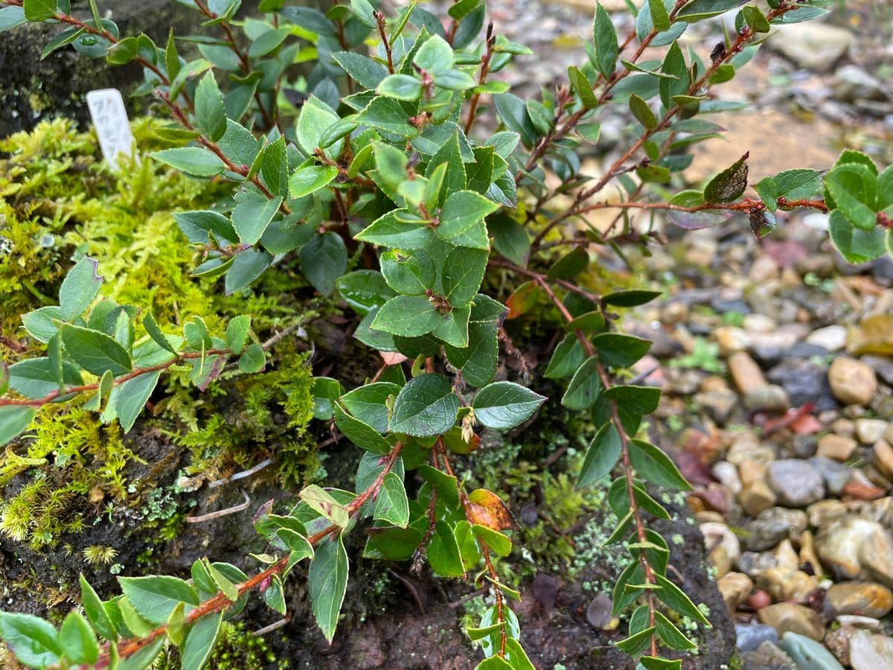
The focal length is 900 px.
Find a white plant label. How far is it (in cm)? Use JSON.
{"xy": [111, 123], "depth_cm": 38.0}
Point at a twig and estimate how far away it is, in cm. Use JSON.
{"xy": [220, 512], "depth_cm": 31.1}
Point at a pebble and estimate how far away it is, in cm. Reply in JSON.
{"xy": [813, 44], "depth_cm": 83.4}
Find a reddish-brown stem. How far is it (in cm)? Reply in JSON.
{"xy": [624, 464], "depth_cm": 31.7}
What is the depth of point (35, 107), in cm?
40.3
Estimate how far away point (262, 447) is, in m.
0.321
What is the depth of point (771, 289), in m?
0.602
